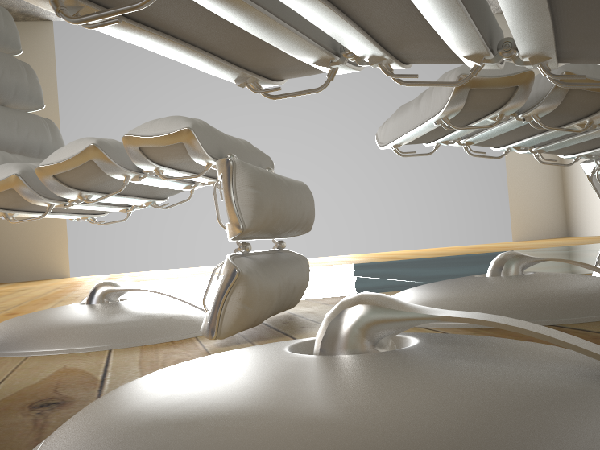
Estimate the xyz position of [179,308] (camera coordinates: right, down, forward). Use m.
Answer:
(-0.24, 0.16, 1.39)

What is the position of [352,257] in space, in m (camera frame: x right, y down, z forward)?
(0.46, 0.28, 6.29)

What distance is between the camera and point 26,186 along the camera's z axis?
1.21 m

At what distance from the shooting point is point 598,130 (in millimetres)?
1310

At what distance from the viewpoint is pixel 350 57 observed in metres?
0.75

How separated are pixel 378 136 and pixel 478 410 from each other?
1.24 m

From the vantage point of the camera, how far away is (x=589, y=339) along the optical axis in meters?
0.97

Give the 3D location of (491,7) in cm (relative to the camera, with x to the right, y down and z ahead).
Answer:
(199, -226, 753)

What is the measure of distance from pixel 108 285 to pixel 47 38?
19.4 ft

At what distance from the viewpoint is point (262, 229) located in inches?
47.1

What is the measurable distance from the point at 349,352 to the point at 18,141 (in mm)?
1211

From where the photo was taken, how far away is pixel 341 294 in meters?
2.07

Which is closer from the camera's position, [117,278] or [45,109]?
[117,278]

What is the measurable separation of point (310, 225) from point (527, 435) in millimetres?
1175

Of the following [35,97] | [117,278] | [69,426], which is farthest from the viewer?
[117,278]

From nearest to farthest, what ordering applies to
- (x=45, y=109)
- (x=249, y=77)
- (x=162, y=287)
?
(x=249, y=77) < (x=162, y=287) < (x=45, y=109)

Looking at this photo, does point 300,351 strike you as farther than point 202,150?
No

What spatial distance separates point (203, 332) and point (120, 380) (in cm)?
26

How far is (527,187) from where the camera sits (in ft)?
25.5

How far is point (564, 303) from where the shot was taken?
1.17 m

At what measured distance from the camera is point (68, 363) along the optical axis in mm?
1077

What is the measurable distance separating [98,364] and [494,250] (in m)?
4.36

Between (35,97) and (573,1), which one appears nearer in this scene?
(573,1)
